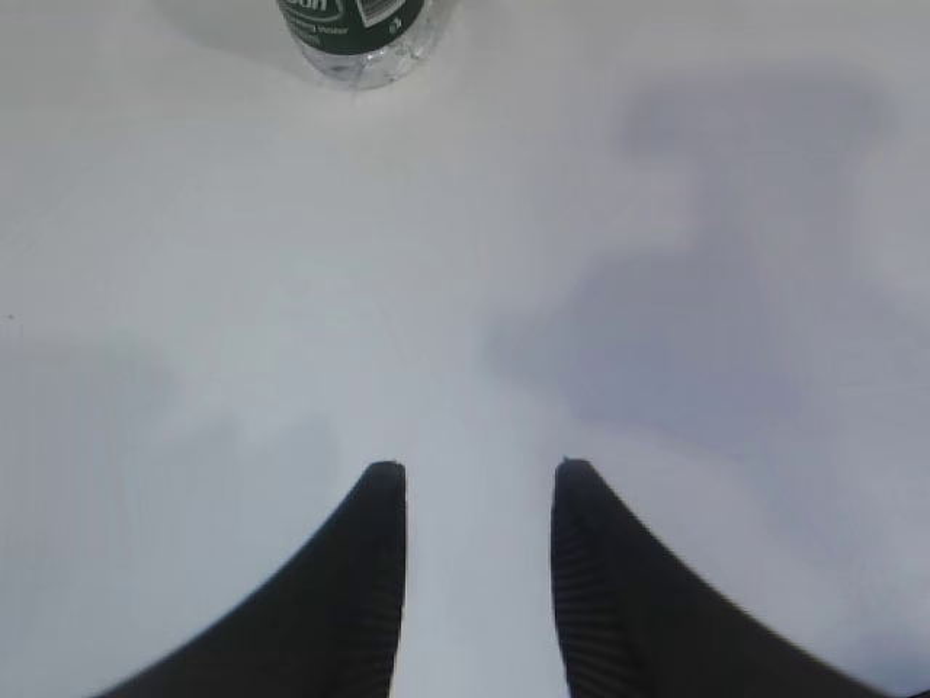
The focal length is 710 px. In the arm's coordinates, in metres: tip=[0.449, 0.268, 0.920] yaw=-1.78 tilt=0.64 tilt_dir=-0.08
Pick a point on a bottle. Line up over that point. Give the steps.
Bottle: at (364, 44)
Going straight down, the gripper lands at: (507, 517)
Offset right in the picture ≈ -0.054 m
Offset up in the picture ≈ 0.174 m
Picture right, in the arm's axes = (cos(yaw), sin(yaw)) = (cos(-1.78), sin(-1.78)) = (-0.208, -0.978)
Picture up, in the arm's axes = (-sin(yaw), cos(yaw)) = (0.978, -0.208)
Move = offset right × picture right + offset up × picture up = -0.054 × (-0.208, -0.978) + 0.174 × (0.978, -0.208) = (0.181, 0.017) m
New position = tip + move = (0.449, 0.268) + (0.181, 0.017) = (0.630, 0.285) m
Length of the move = √(0.181² + 0.017²) = 0.182 m
Lined up to begin with (within 0.02 m)? 0.182 ≥ 0.02, so no
